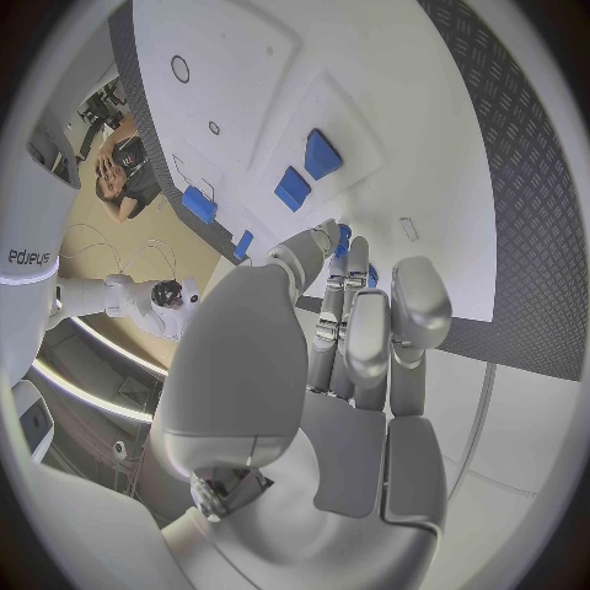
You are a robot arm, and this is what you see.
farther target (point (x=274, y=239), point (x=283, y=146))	point (x=274, y=239)
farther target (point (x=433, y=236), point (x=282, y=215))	point (x=282, y=215)
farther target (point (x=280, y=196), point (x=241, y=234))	point (x=241, y=234)
